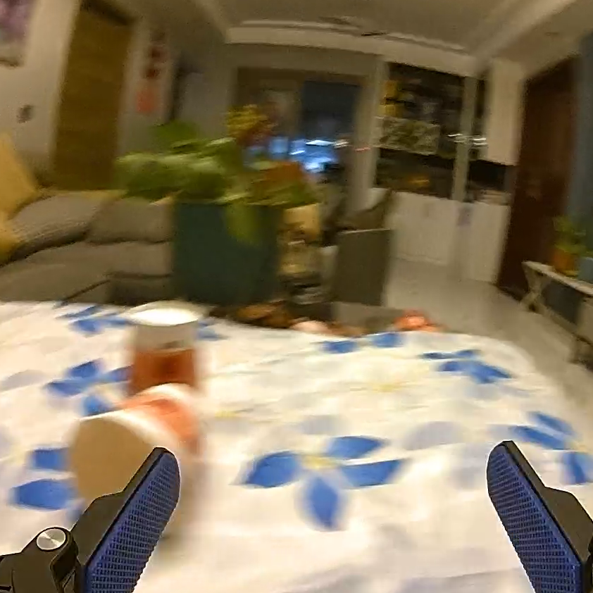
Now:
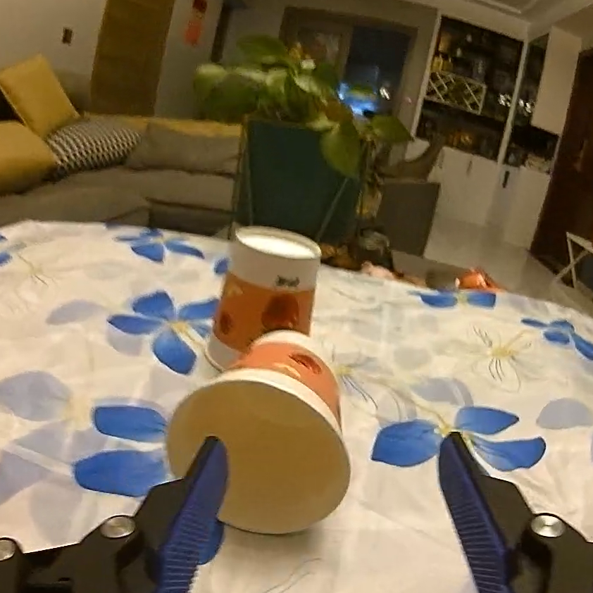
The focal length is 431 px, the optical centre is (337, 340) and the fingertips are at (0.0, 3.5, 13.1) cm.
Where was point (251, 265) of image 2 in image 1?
[145, 334]
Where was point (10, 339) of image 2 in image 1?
out of view
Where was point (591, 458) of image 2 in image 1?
[446, 473]
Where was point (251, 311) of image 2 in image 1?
[145, 371]
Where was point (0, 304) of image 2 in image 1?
out of view
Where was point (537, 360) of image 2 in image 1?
[421, 390]
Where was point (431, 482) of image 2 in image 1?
[287, 499]
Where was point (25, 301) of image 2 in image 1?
out of view
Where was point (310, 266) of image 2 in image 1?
[187, 330]
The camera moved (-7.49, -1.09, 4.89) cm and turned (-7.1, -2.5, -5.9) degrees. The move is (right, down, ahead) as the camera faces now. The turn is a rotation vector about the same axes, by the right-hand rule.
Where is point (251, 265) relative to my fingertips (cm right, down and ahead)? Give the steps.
Match in image 1: (145, 334)
Lens distortion: too large to triangulate
Depth by eye ≈ 24.1 cm
Right of the camera = (x − centre x) × depth ÷ focal length = (251 − 337) × 24.1 ÷ 431 = -4.8 cm
Down from the camera = (y − centre y) × depth ÷ focal length = (265 − 340) × 24.1 ÷ 431 = -4.2 cm
From the fingertips = (right, down, depth) − fingertips = (-4.8, -4.2, 24.1) − (0.0, 3.5, 13.1) = (-4.8, -7.7, 11.0) cm
Would the fingertips close on that exact spot? no
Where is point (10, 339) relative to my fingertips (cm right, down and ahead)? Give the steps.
Match in image 1: out of view, so can't triangulate
Depth by eye ≈ 20.8 cm
Right of the camera ≈ -20.0 cm
Down from the camera ≈ -0.1 cm
From the fingertips = (right, down, depth) − fingertips = (-20.0, -0.1, 20.8) − (0.0, 3.5, 13.1) = (-20.0, -3.6, 7.7) cm
Would the fingertips close on that exact spot? no
